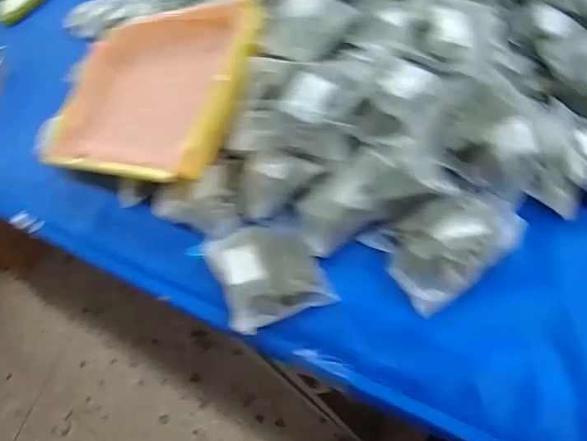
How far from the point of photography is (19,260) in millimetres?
1683

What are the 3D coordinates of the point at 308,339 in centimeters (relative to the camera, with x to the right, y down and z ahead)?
(1.5, 11.3, 47.4)

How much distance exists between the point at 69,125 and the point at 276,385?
2.760 ft

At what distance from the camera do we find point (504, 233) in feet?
1.459

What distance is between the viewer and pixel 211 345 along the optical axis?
4.527 feet

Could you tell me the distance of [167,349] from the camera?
1.428 metres

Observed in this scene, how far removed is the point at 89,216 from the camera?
0.695 meters

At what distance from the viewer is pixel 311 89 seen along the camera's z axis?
0.498 metres

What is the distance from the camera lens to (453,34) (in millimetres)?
479

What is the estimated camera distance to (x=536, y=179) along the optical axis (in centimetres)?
46.6

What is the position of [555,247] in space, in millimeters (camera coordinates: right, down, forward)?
(255, 16, 447)

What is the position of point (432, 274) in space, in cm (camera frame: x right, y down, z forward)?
(12.4, 4.6, 44.0)

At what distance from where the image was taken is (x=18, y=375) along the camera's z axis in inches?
61.56
